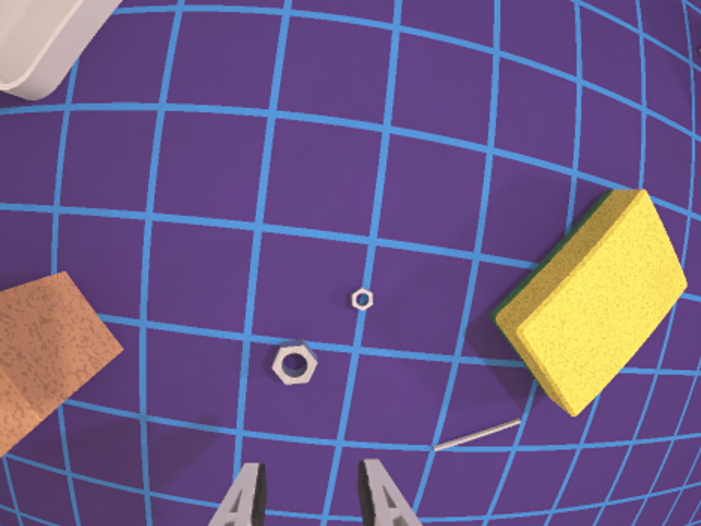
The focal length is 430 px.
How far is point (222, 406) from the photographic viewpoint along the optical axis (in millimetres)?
208

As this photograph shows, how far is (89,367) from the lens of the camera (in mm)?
160

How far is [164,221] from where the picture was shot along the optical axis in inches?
7.58

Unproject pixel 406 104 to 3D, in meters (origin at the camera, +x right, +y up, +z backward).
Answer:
(0.029, 0.078, -0.200)

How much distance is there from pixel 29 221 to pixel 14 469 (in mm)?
173

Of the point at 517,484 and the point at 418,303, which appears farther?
the point at 517,484

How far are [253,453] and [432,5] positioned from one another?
260 millimetres

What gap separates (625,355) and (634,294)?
1.32 inches

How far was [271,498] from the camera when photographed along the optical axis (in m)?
0.22

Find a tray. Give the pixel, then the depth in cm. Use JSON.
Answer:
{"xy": [32, 3], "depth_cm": 16.2}

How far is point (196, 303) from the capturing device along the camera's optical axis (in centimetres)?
20.0

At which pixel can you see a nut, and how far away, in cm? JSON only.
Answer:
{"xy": [300, 372], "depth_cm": 20.5}

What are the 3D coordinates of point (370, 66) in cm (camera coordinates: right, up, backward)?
(1.2, 9.7, -19.5)

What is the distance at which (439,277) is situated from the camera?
21.3cm

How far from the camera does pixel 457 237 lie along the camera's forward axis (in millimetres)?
211

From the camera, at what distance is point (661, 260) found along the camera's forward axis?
192 mm

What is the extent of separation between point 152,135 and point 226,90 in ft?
0.14

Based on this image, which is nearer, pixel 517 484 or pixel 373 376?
pixel 373 376

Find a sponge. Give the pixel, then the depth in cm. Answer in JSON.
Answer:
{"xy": [593, 298], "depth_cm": 18.9}
